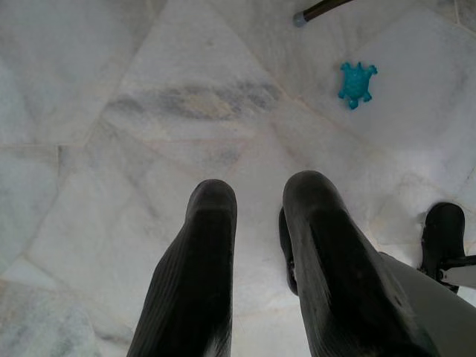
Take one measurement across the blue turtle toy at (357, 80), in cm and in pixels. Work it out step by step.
Physical size ≈ 8.7 cm
Edges: (356, 107), (359, 62)
Apparent size = √((359 − 356)² + (107 − 62)²) = 45 px
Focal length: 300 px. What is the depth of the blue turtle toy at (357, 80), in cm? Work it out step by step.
Depth = focal length × physical size / apparent size = 300 × 8.7 / 45 = 58.0 cm
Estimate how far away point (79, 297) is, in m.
0.69
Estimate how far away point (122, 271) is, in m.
0.68
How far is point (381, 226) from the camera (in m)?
0.62
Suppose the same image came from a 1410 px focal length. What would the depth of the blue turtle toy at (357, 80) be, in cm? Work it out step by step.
Depth = focal length × physical size / apparent size = 1410 × 8.7 / 45 = 272.6 cm
